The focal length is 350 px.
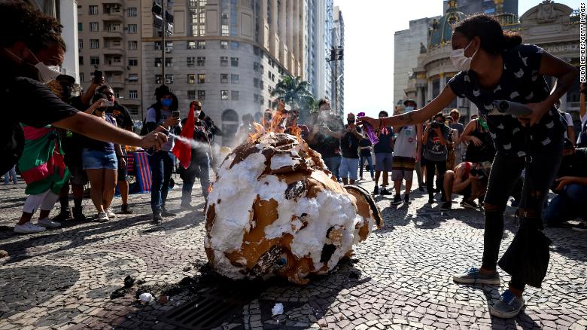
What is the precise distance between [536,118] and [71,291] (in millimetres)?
3861

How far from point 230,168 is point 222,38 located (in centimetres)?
5218

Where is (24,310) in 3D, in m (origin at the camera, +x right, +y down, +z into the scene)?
(-2.04, 1.10, 2.62)

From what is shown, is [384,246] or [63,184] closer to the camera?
[384,246]

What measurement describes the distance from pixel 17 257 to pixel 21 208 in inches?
152

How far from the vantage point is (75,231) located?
198 inches

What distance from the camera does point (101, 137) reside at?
237cm

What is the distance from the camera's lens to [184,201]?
691 cm

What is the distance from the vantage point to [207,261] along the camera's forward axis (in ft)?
11.9

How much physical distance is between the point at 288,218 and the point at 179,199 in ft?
19.9

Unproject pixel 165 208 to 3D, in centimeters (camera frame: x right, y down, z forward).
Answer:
(-234, 79, 631)

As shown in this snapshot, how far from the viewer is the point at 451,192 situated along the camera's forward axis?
6848 mm

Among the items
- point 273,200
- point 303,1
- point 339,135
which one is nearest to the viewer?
point 273,200

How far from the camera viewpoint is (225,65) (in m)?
51.5

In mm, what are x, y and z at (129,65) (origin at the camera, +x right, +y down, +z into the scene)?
(-25368, -15383, 53500)

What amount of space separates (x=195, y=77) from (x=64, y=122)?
5265 centimetres

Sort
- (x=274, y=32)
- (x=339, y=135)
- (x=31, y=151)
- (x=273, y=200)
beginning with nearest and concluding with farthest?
1. (x=273, y=200)
2. (x=31, y=151)
3. (x=339, y=135)
4. (x=274, y=32)

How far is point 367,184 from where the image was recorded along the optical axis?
11633 mm

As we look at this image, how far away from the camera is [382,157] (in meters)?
8.69

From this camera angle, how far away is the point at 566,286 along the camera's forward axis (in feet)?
9.84

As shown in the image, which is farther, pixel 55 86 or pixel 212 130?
pixel 212 130

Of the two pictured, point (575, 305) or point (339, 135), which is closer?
point (575, 305)

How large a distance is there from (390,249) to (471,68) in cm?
221
